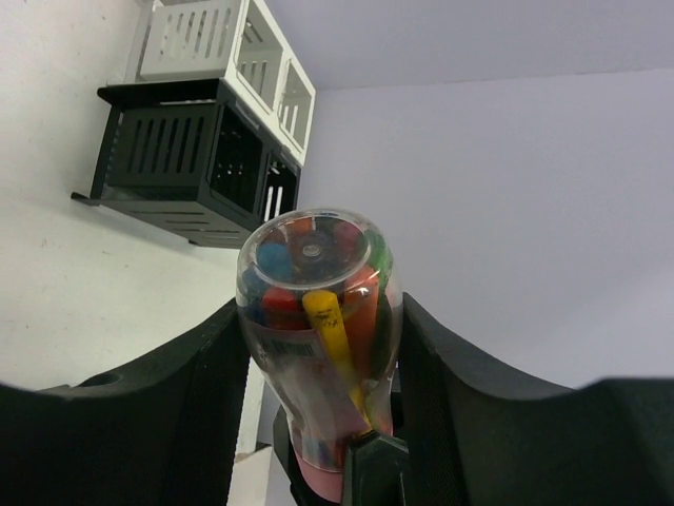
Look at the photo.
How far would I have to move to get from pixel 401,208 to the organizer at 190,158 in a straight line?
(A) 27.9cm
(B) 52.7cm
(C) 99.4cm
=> (B)
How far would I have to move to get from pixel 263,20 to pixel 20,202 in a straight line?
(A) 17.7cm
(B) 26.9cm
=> (B)
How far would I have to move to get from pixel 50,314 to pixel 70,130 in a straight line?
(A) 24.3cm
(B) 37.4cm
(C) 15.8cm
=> (C)
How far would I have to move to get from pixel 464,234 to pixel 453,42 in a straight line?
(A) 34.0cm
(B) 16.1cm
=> (A)
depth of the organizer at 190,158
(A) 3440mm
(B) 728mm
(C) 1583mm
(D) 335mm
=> (D)
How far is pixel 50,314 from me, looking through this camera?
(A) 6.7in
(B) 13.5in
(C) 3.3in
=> (B)
